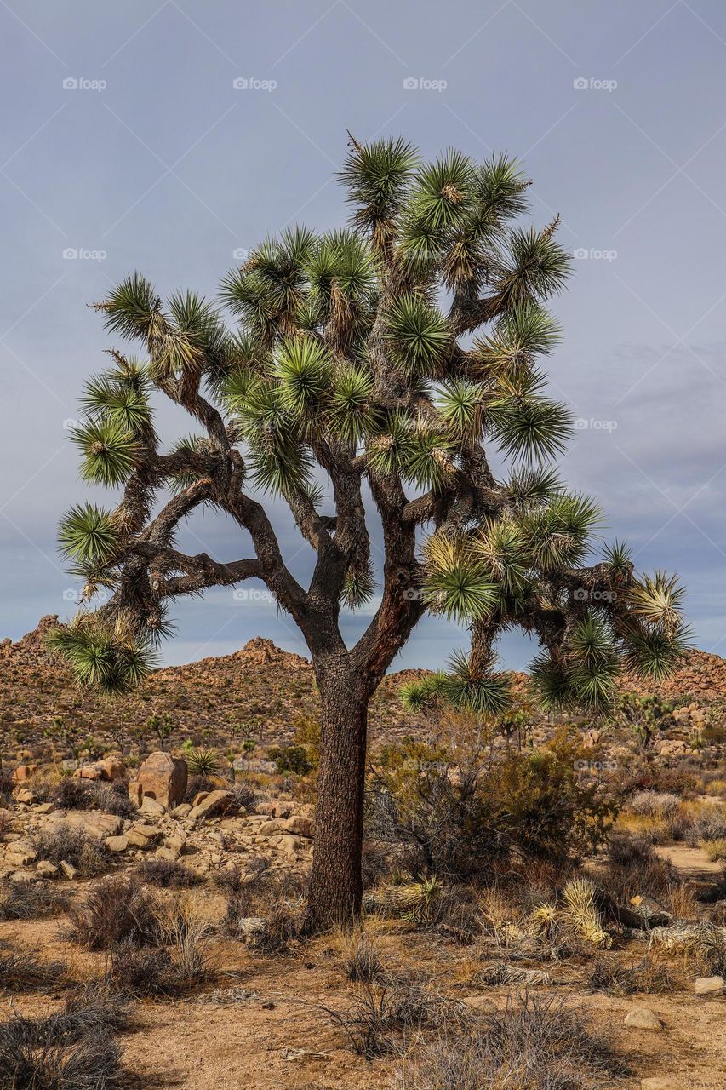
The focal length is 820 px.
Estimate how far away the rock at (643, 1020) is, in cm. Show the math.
Edges: (624, 1019), (663, 1025)
Physical span ≈ 30.6 cm
Span in pixels = √((663 - 624)² + (1025 - 1019)²) = 39 px
Depth = focal length · physical span / span in pixels = 820 · 30.6 / 39 = 643.4 cm
